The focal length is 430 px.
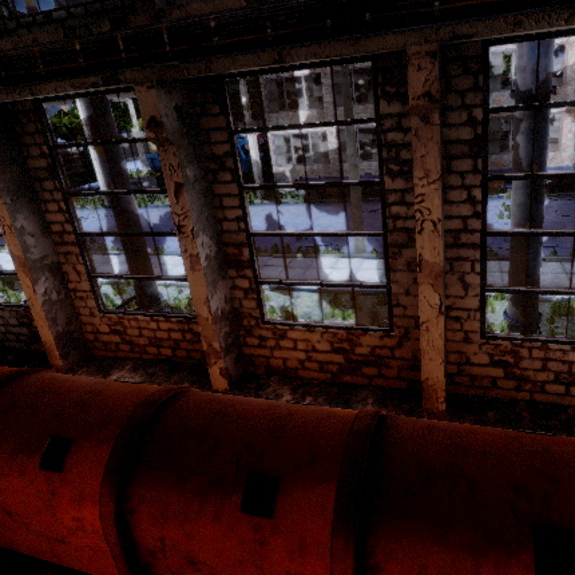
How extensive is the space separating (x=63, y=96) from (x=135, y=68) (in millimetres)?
2929

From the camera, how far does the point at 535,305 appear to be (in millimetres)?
8197

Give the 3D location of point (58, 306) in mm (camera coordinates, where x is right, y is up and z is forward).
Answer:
(-5506, -388, 11184)

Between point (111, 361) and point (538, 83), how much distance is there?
37.1ft

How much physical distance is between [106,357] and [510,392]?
9.75 m

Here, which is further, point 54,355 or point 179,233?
point 54,355

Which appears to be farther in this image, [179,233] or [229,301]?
[229,301]

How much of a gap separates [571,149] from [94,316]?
24.1m

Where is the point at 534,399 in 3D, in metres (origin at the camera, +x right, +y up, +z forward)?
(4.69, -2.10, 7.96)

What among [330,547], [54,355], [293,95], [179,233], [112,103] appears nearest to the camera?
[330,547]

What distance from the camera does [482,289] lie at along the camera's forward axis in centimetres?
742

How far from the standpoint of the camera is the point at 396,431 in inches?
205

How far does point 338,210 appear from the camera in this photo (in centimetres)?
2374

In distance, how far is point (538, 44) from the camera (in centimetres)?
618

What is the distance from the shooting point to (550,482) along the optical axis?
14.0 ft

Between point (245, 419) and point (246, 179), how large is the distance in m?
27.2

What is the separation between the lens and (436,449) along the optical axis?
4.83m

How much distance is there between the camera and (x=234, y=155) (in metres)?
8.09

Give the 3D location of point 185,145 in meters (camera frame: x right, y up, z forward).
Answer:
(-1.83, 2.61, 7.76)

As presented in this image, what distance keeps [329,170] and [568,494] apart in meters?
25.2

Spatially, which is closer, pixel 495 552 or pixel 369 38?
pixel 495 552

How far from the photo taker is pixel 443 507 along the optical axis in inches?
174

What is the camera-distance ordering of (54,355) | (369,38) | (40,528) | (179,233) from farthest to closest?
(54,355) → (179,233) → (40,528) → (369,38)
